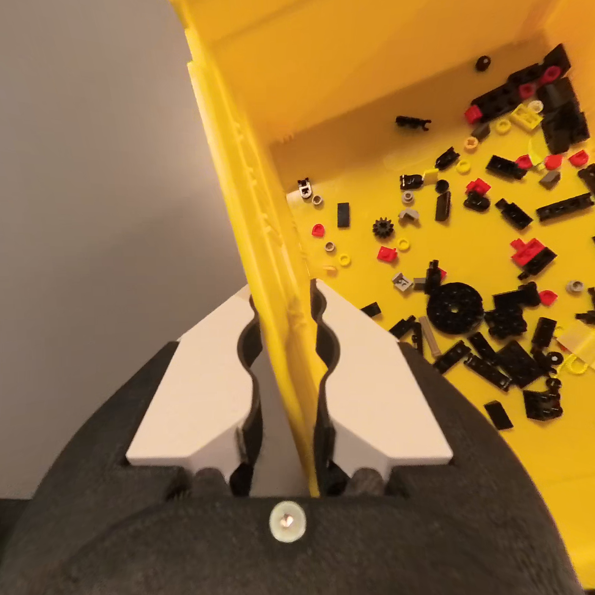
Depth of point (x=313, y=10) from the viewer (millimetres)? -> 152
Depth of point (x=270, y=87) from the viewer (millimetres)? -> 181
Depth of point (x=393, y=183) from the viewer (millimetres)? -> 204
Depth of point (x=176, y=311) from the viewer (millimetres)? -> 226
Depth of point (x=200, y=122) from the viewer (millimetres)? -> 237
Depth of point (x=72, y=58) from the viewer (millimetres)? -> 261
